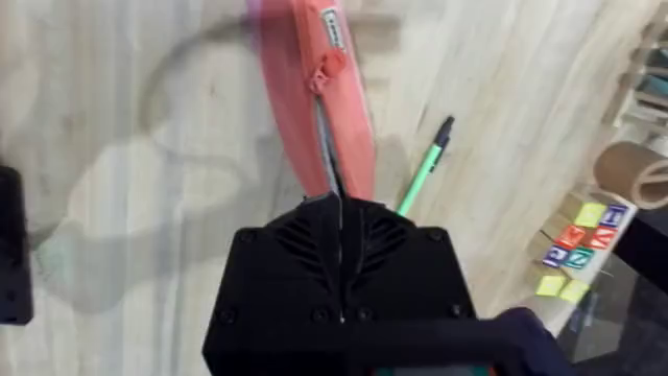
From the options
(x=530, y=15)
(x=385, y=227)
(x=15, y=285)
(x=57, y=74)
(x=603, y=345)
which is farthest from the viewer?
(x=603, y=345)

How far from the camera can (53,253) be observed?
417 mm

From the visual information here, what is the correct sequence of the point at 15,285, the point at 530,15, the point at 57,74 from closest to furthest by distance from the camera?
the point at 57,74, the point at 530,15, the point at 15,285

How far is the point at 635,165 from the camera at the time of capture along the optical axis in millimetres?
404

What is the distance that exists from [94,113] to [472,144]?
1.253ft

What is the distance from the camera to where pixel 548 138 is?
427 millimetres

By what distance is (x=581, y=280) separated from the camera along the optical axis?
49.4 centimetres

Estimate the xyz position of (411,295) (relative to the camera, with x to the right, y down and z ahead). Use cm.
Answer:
(2.6, 4.0, 13.7)

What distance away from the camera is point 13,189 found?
14.71 inches

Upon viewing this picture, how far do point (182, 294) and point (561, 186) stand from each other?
47.2cm

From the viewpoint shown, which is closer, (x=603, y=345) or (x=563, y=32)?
(x=563, y=32)

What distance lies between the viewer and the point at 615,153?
1.413 feet

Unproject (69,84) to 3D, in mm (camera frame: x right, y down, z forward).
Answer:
(-245, -90, 347)

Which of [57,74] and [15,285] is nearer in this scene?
[57,74]

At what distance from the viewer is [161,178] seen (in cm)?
39.5

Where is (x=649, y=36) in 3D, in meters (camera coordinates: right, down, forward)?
(0.313, -0.148, 0.385)

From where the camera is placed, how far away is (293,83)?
0.301m

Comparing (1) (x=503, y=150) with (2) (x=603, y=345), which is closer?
(1) (x=503, y=150)

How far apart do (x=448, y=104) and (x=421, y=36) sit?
0.076 metres

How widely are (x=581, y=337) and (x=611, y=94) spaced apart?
1.775m

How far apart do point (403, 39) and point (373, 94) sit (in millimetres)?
59

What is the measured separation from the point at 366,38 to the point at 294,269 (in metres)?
0.278

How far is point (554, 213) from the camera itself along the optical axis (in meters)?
0.469
